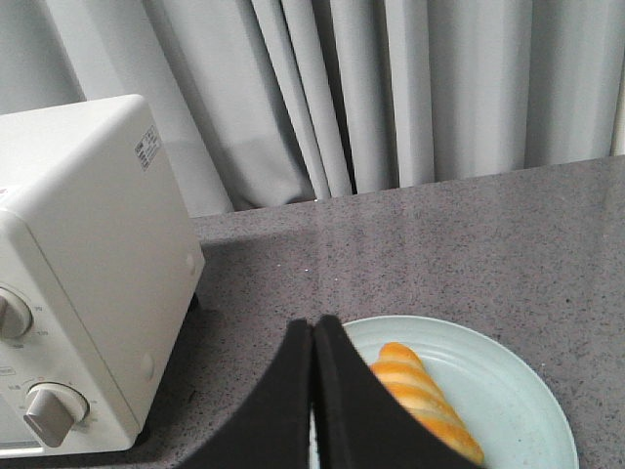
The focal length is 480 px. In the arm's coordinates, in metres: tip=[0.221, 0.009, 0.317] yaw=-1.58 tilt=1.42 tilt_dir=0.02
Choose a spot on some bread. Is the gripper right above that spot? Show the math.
Bread: pixel (425, 396)
Where the gripper would land: below the image
Error right in the image ≈ 0.037 m
Error up in the image ≈ 0.119 m
Image right, in the arm's axes = (cos(yaw), sin(yaw)) = (cos(-1.58), sin(-1.58)) = (-0.009, -1.000)
Image up, in the arm's axes = (-sin(yaw), cos(yaw)) = (1.000, -0.009)
Move = error right × image right + error up × image up = 0.037 × (-0.009, -1.000) + 0.119 × (1.000, -0.009) = (0.119, -0.038) m
Target = tip + move = (0.221, 0.009) + (0.119, -0.038) = (0.340, -0.029) m
Length of the move = √(0.119² + (-0.038)²) = 0.125 m
Lined up (within 0.02 m)? 0.125 ≥ 0.02, so no
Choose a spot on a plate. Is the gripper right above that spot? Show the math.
Plate: pixel (508, 392)
Where the gripper would land: below the image
Error right in the image ≈ 0.095 m
Error up in the image ≈ 0.142 m
Image right, in the arm's axes = (cos(yaw), sin(yaw)) = (cos(-1.58), sin(-1.58)) = (-0.009, -1.000)
Image up, in the arm's axes = (-sin(yaw), cos(yaw)) = (1.000, -0.009)
Move = error right × image right + error up × image up = 0.095 × (-0.009, -1.000) + 0.142 × (1.000, -0.009) = (0.141, -0.096) m
Target = tip + move = (0.221, 0.009) + (0.141, -0.096) = (0.362, -0.087) m
Length of the move = √(0.141² + (-0.096)²) = 0.171 m
Lined up (within 0.02 m)? 0.171 ≥ 0.02, so no
